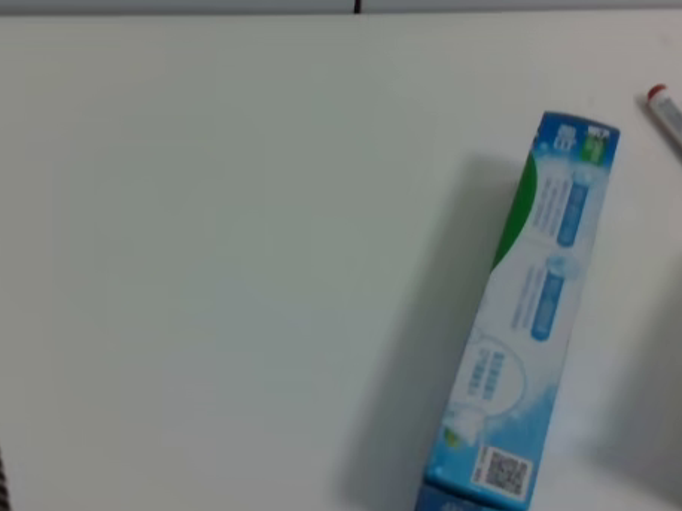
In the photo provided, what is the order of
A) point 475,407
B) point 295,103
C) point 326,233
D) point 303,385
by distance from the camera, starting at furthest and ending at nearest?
point 295,103
point 326,233
point 303,385
point 475,407

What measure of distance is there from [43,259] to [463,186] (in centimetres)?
23.7

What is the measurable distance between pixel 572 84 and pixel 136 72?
282mm

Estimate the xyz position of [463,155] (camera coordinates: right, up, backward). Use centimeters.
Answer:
(7.3, 6.0, -54.4)

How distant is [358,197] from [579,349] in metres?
0.146

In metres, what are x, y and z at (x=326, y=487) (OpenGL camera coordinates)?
(-0.006, -0.101, -0.400)

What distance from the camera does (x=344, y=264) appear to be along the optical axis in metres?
0.482

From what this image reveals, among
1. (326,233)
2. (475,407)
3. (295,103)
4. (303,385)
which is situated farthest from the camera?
(295,103)

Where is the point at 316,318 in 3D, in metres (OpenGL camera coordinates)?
(-0.012, -0.032, -0.458)

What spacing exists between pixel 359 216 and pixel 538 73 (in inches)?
7.06

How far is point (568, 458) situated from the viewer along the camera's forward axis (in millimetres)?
418

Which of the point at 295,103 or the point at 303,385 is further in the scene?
the point at 295,103

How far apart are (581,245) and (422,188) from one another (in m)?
0.115

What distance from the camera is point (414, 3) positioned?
63.0cm

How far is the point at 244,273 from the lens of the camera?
1.557 ft

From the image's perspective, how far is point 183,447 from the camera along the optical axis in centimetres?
40.8

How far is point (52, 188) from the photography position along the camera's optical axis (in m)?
0.505

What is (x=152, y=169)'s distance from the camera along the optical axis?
52.0 cm

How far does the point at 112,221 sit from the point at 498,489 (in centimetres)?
25.7

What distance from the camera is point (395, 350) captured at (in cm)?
44.9

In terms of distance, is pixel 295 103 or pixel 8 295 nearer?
pixel 8 295

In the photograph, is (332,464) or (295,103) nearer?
(332,464)

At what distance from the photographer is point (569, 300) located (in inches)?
16.23
